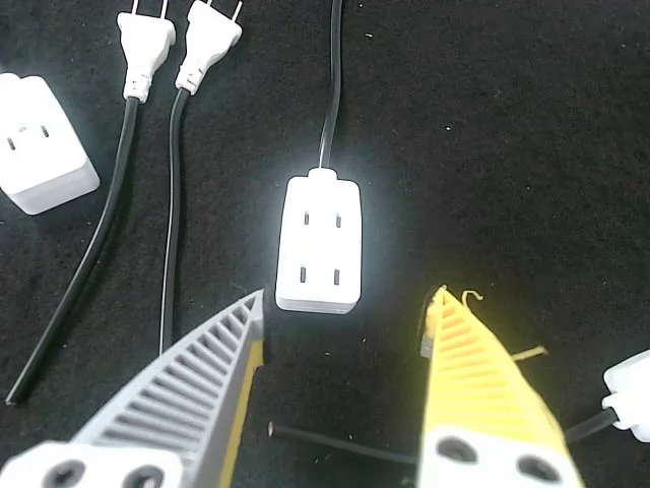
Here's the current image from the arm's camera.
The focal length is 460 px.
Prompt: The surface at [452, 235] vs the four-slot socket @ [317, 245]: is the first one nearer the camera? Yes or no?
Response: no

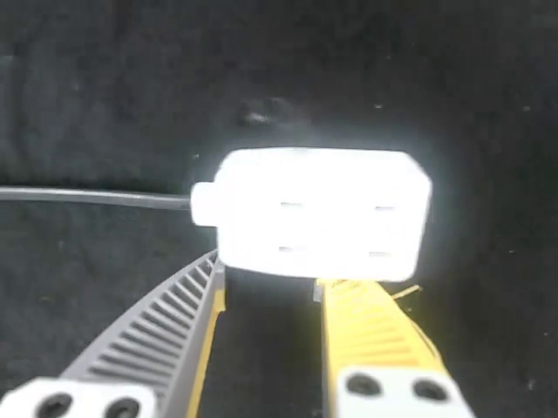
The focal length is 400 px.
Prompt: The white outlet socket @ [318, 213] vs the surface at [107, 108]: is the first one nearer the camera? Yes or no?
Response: yes

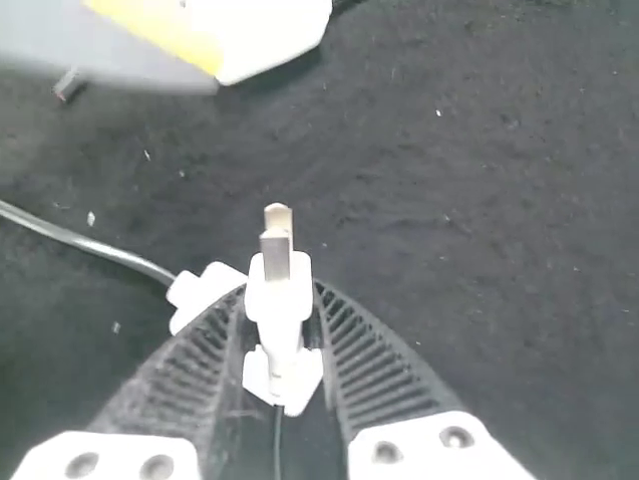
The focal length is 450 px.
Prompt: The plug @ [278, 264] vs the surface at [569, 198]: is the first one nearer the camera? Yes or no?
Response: yes

